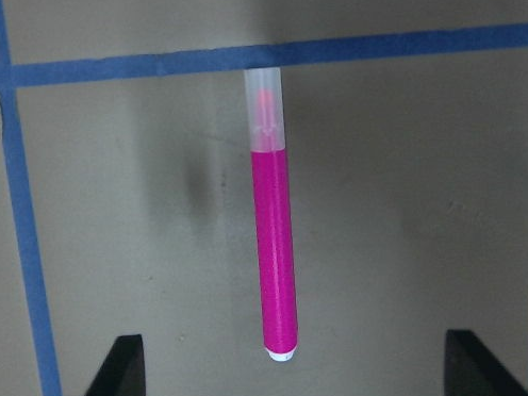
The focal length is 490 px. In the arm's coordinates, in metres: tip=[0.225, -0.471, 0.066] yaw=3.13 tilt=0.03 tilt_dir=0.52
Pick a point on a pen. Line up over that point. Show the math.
Pen: at (263, 82)
Where the gripper would land: (285, 274)
Error right in the picture: about -0.008 m
Error up in the picture: about 0.087 m
Picture right, in the arm's axes = (cos(yaw), sin(yaw)) = (cos(3.13), sin(3.13)) = (-1.000, 0.012)
Picture up, in the arm's axes = (-sin(yaw), cos(yaw)) = (-0.012, -1.000)
Move = error right * picture right + error up * picture up = -0.008 * (-1.000, 0.012) + 0.087 * (-0.012, -1.000) = (0.007, -0.087) m
Goal = tip + move = (0.225, -0.471) + (0.007, -0.087) = (0.232, -0.558) m
Distance to move = sqrt(0.007^2 + (-0.087)^2) = 0.087 m
Lined up to begin with (within 0.02 m)? 0.087 >= 0.02, so no
